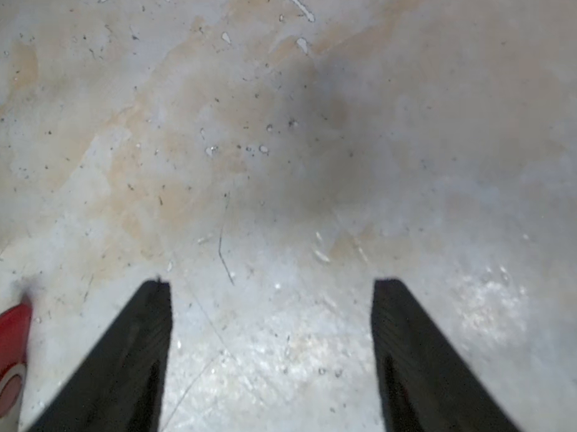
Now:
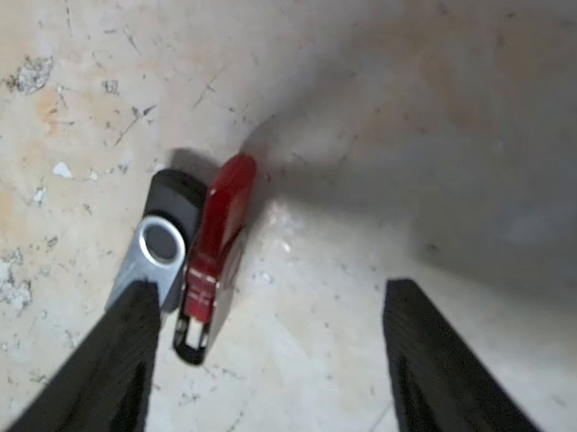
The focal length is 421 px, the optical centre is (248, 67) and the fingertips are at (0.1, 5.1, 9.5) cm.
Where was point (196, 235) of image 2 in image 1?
out of view
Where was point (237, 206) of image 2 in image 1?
[6, 344]
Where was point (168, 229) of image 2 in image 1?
out of view
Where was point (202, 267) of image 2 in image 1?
out of view
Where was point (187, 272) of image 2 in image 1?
out of view
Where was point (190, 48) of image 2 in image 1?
out of view
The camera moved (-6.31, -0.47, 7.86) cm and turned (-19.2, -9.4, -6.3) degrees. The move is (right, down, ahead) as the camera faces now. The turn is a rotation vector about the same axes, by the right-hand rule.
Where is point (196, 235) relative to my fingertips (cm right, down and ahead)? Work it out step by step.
Same point in image 1: out of view, so can't triangulate
Depth: about 11.0 cm
Right of the camera: about -1.4 cm
Down from the camera: about 4.1 cm
From the fingertips = (right, down, depth) - fingertips = (-1.4, 4.1, 11.0) - (0.1, 5.1, 9.5) = (-1.5, -1.0, 1.5) cm
Between the fingers? no
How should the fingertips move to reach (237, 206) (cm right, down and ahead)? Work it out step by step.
Same point in image 1: (6, 344)
Lens distortion: small
Corrected for the turn = (6, 344) rotated by (19.2, 9.4, 6.3) degrees = (98, 143)
Shift in x = 98 - 237 = -139 px
Pixels from centre = 98 - 248 = -150 px
Depth = (focal length * move right - pixels from centre * move ahead) / shift = (421 * (-6.31) - (-150) * 7.86) / (-139) = (-2656.51 - (-1179)) / (-139) = -1477.51 / (-139) = 10.6 cm
Right of the camera: about -0.3 cm
Down from the camera: about 3.3 cm
From the fingertips = (right, down, depth) - fingertips = (-0.3, 3.3, 10.6) - (0.1, 5.1, 9.5) = (-0.4, -1.8, 1.1) cm
Between the fingers? no
